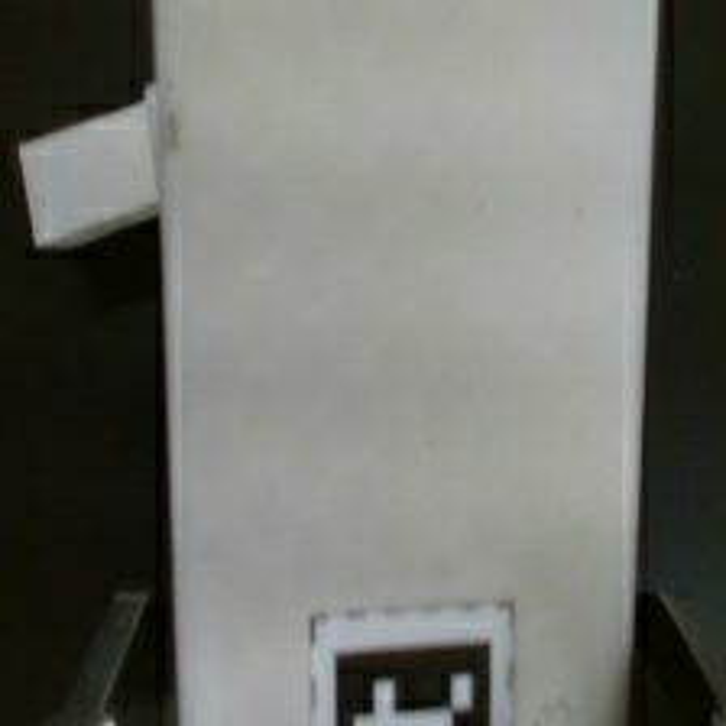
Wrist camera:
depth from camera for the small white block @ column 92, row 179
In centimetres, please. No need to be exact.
19

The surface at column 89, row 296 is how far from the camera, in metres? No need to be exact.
0.22

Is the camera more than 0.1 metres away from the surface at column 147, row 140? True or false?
True.

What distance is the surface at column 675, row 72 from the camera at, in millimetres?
243

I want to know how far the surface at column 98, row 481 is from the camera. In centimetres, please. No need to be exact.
22

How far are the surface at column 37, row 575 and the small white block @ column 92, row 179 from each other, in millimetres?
106

